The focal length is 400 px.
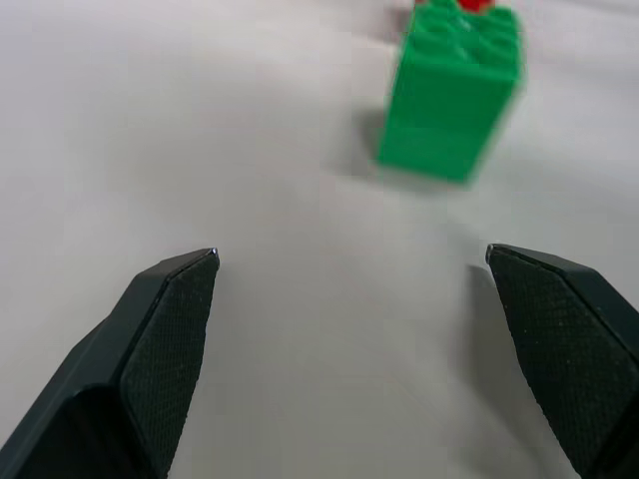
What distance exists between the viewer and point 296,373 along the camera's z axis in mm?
89

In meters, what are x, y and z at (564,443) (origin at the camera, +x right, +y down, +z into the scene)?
(0.044, 0.036, 0.069)

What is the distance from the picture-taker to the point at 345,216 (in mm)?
117

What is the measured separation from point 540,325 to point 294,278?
5.8 centimetres

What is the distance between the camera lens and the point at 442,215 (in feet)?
0.39

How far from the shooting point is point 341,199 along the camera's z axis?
12.1 centimetres

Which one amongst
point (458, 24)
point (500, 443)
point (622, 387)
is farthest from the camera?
point (458, 24)

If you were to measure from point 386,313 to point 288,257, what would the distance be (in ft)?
0.10

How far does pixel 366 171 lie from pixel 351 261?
0.116 feet

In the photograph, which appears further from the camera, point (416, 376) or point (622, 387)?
point (416, 376)

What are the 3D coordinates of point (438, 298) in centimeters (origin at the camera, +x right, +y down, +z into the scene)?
(3.1, 1.5, 10.2)

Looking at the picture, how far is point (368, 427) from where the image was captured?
84 mm

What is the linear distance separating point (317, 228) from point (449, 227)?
39 millimetres

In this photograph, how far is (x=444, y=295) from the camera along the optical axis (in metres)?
0.10

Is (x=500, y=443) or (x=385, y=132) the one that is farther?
(x=385, y=132)

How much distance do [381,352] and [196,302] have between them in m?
0.04

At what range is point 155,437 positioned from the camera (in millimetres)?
63

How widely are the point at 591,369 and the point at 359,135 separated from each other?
0.322 ft

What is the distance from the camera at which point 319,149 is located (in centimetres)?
13.3

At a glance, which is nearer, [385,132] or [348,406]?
[348,406]

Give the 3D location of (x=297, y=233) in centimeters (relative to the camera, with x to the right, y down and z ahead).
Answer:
(-0.6, -0.2, 11.3)

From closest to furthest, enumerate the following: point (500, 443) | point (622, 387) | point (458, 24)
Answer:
point (622, 387) < point (500, 443) < point (458, 24)

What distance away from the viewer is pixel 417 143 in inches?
4.61
